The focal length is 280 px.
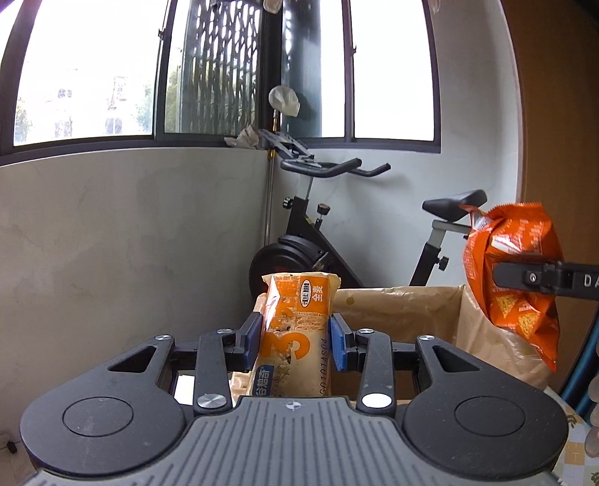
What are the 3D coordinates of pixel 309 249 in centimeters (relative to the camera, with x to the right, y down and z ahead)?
(4.7, -1.4, 108.3)

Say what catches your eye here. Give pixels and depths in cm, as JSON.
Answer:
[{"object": "upright orange biscuit pack", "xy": [295, 336], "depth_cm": 12.7}, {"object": "open cardboard box", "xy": [411, 310], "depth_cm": 30.8}]

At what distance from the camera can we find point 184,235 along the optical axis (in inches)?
41.13

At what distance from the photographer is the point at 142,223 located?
0.906m

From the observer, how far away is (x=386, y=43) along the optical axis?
106.3cm

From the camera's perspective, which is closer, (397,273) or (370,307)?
(370,307)

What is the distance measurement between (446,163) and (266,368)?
3.968 feet

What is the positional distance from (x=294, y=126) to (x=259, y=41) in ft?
2.033

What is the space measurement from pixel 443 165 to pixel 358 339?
119.4 centimetres

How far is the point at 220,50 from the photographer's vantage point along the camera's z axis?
1175 millimetres

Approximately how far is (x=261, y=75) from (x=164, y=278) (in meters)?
1.242

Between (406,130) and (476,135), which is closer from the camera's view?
(476,135)

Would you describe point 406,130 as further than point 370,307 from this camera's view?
Yes

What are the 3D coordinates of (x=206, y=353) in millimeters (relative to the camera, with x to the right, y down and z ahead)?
(-30, 33, 85)

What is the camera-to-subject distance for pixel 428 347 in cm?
8.6

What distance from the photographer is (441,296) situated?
1.004 feet

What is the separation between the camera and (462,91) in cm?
88.1

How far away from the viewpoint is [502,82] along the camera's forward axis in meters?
0.741
